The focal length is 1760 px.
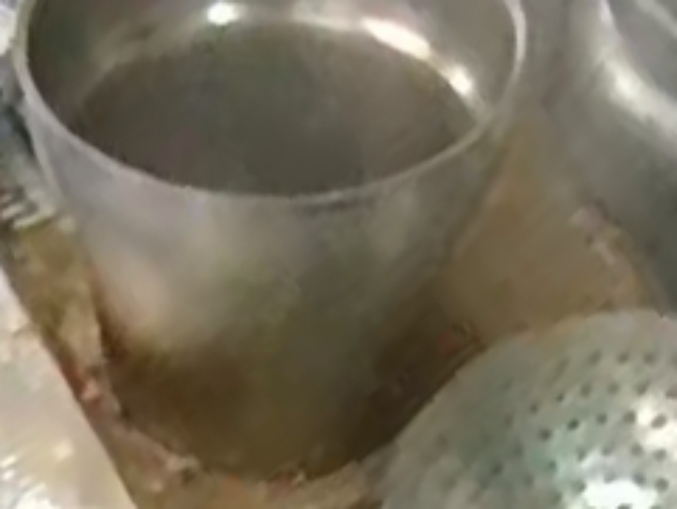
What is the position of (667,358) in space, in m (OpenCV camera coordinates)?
(0.155, 0.049, 0.834)

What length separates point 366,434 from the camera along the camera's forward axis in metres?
0.877

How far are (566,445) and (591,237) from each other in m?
0.180

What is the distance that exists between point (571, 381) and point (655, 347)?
0.043m

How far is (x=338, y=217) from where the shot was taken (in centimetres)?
76.1

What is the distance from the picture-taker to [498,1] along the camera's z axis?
789 millimetres

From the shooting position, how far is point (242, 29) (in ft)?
2.878

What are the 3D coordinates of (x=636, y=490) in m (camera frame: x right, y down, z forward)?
(0.140, 0.111, 0.826)

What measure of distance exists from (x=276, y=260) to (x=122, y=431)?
0.498 ft

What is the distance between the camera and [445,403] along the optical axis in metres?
0.823

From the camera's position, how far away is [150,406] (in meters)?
0.870

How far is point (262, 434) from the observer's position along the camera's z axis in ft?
2.821

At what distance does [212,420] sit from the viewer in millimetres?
860

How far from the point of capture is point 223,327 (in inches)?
32.23

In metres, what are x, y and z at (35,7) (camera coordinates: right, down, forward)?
(-0.142, -0.115, 0.829)
